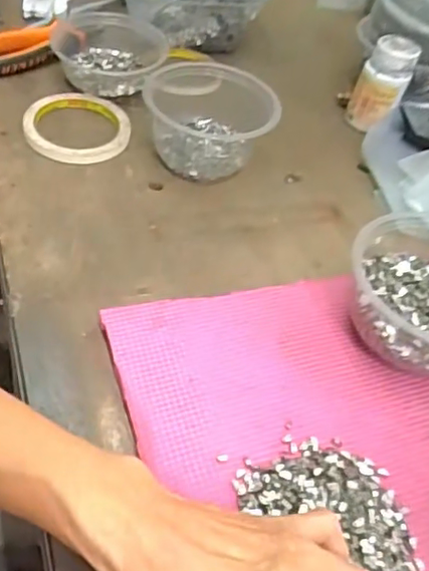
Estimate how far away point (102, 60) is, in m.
0.594
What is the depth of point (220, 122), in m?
0.524
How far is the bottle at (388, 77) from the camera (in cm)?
58.3
